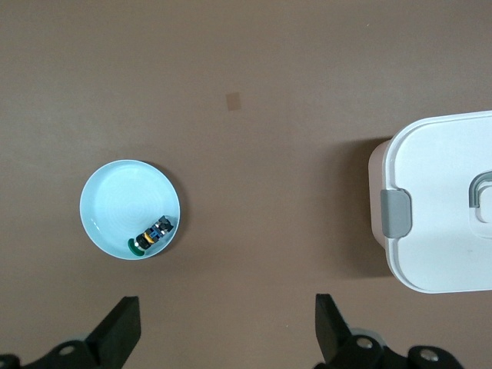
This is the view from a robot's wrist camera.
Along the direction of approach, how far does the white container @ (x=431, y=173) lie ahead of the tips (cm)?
22.3 centimetres
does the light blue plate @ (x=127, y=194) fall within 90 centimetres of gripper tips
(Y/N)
Y
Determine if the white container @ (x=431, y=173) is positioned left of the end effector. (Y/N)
N
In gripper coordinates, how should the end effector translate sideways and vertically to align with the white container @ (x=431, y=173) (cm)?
right: 24.6 centimetres; up: 6.2 centimetres
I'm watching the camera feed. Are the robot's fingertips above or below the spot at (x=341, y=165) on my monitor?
below
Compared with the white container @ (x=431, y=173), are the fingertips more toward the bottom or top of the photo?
bottom
